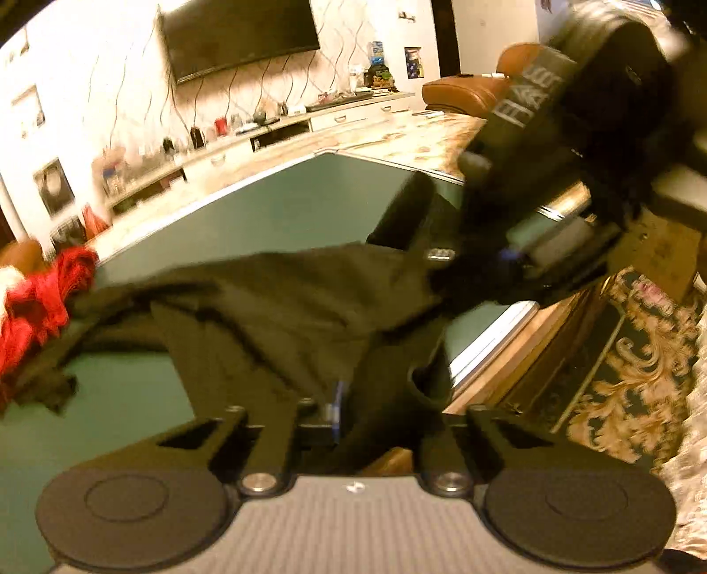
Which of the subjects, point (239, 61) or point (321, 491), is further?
point (239, 61)

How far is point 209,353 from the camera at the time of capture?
9.40 inches

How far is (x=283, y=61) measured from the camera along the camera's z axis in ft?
6.313

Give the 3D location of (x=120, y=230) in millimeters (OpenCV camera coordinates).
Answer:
(-540, -168, 594)

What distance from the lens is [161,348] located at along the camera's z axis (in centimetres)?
25.1

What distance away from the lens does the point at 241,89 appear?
74.21 inches

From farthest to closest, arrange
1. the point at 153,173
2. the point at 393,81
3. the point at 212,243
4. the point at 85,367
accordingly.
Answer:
the point at 393,81 → the point at 153,173 → the point at 212,243 → the point at 85,367

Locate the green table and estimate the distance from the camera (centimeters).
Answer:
(274, 208), 43.7 centimeters

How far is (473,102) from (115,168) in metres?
2.127

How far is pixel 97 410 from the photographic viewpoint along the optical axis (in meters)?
0.205

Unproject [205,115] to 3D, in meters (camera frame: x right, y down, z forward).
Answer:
(-1.055, -1.315, 1.838)

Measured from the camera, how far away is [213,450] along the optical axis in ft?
0.217

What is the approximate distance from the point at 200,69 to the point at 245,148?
26.50 inches

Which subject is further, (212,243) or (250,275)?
(212,243)

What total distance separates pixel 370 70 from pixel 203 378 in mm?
2925

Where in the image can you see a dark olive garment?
(283,309)

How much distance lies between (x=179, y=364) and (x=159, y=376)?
2.2 cm

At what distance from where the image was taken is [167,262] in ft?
1.234

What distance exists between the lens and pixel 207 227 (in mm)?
433
